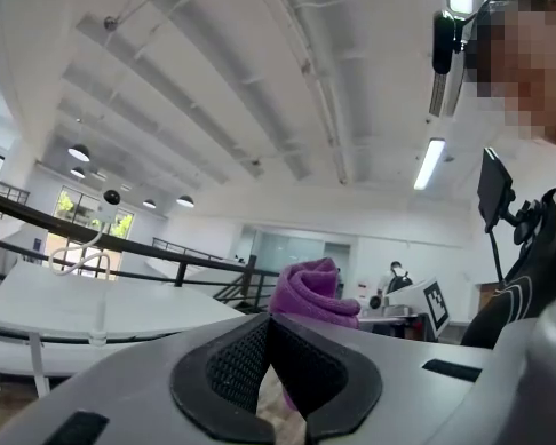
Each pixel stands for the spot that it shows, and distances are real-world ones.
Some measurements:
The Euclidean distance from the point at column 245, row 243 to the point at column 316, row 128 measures 15 feet.
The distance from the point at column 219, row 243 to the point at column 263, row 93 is 15 feet.
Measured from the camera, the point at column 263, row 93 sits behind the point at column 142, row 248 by 5 feet.
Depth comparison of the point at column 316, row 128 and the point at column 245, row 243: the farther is the point at column 245, row 243.
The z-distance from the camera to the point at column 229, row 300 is 13 feet.
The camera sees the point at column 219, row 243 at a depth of 18 feet.
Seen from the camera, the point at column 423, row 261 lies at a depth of 10 feet.
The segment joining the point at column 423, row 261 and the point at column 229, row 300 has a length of 15 feet.
